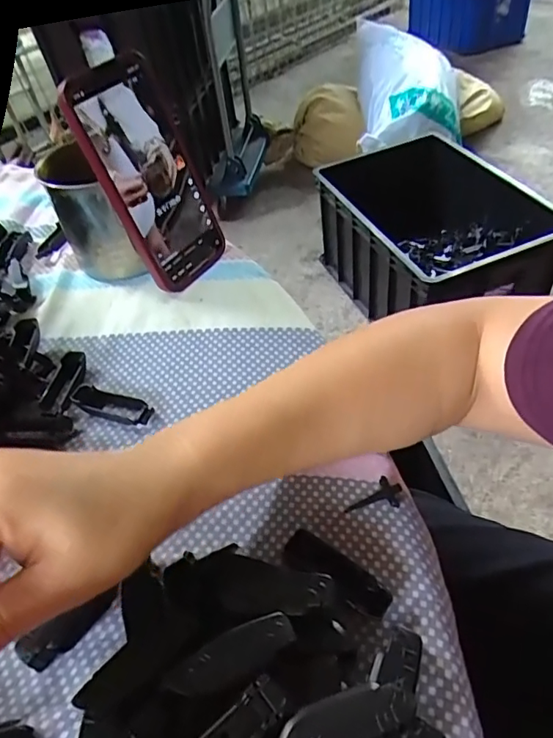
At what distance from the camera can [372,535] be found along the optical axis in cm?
27.7

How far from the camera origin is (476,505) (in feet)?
3.715

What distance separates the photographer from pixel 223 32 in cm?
206.4

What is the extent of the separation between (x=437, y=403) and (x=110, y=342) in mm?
243

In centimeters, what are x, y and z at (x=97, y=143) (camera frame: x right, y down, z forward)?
(-12.4, -15.6, 36.7)

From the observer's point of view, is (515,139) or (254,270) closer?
(254,270)

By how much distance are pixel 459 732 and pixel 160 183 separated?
38.5 cm

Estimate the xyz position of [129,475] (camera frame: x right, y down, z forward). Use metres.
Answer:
(-0.058, 0.042, 0.209)

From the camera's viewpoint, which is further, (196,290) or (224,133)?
(224,133)

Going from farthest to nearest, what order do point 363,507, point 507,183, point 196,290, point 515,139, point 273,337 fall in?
point 515,139, point 507,183, point 196,290, point 273,337, point 363,507

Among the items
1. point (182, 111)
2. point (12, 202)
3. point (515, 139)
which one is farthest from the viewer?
point (515, 139)

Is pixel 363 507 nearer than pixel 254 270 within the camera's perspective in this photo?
Yes

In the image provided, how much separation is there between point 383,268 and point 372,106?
135.6cm

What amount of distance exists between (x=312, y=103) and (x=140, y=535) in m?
2.307

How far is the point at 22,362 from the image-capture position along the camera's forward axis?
0.376 meters

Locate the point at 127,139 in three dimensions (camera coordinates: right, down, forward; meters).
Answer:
(-0.107, -0.165, 0.382)

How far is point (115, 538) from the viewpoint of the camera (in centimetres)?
19.8

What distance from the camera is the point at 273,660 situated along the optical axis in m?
0.214

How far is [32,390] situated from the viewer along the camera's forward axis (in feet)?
1.183

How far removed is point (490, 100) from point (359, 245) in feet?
4.131

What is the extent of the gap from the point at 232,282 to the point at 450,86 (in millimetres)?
2124

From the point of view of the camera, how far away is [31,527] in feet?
0.618

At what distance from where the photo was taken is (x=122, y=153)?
0.379m
